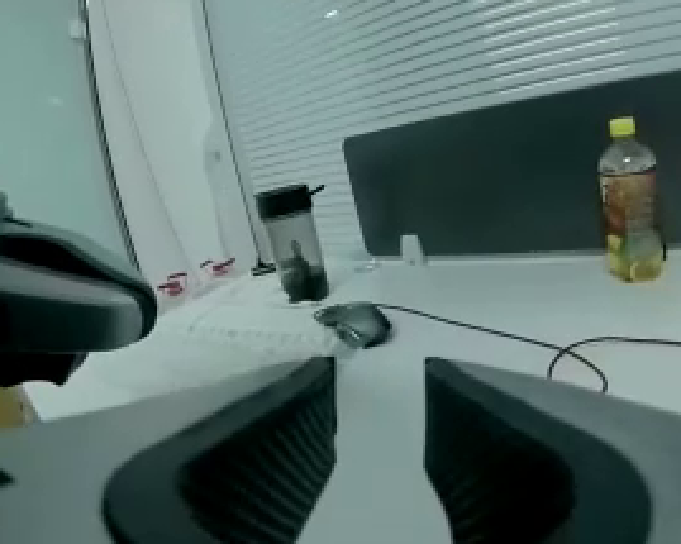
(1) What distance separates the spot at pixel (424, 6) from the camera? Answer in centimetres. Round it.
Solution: 53cm
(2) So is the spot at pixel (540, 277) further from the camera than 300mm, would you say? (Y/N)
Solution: Y
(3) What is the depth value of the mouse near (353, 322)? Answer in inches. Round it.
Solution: 19in
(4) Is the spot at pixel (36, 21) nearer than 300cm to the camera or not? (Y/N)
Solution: Y
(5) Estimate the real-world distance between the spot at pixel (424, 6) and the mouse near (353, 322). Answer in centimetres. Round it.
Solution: 53cm
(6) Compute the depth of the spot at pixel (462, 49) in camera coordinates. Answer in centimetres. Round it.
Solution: 53cm
